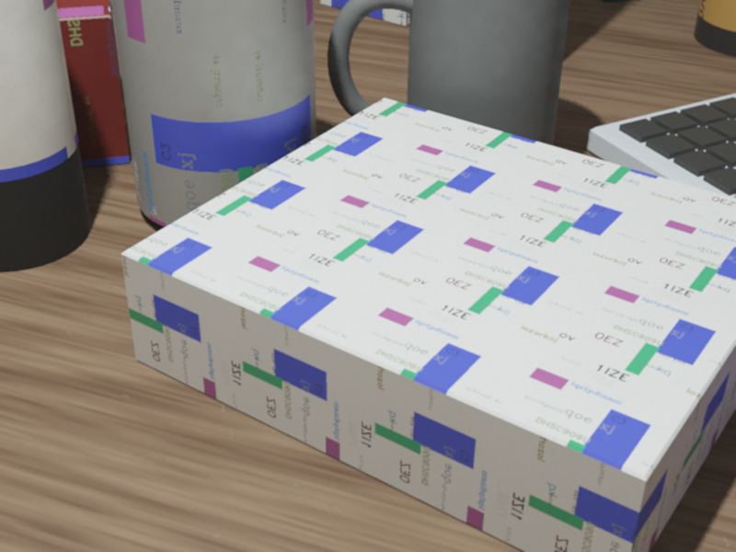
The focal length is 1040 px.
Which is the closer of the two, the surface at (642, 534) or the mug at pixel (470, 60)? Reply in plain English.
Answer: For the surface at (642, 534) versus the mug at pixel (470, 60), closer to the camera is the surface at (642, 534).
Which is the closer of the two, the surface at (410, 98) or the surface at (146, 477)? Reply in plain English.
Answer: For the surface at (410, 98) versus the surface at (146, 477), closer to the camera is the surface at (146, 477).
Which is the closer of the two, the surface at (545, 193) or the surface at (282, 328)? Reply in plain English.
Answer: For the surface at (545, 193) versus the surface at (282, 328), closer to the camera is the surface at (282, 328).
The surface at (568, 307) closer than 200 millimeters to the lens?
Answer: No.
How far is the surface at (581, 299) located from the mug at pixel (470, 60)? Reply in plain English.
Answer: The straight-line distance between the surface at (581, 299) and the mug at pixel (470, 60) is 152 millimeters.
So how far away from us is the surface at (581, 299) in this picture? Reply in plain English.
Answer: The z-distance from the camera to the surface at (581, 299) is 322 millimeters.
